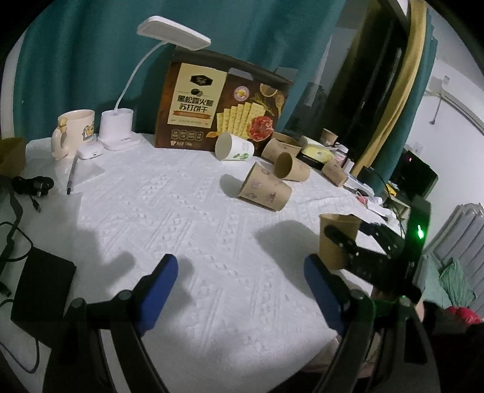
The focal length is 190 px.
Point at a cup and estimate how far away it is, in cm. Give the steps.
Position in the image: (263, 189)
Endpoints: (258, 203), (274, 175)
Size in pixels = sqrt((274 - 258)**2 + (203 - 175)**2) = 32 px
Physical size ~ 5.8 cm
Depth = focal length * physical size / size in pixels = 190 * 5.8 / 32 = 34.4 cm
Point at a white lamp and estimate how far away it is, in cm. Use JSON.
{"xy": [116, 135], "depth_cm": 34.8}
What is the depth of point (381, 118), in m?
0.81
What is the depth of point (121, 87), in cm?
34.0
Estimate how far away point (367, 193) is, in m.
0.64
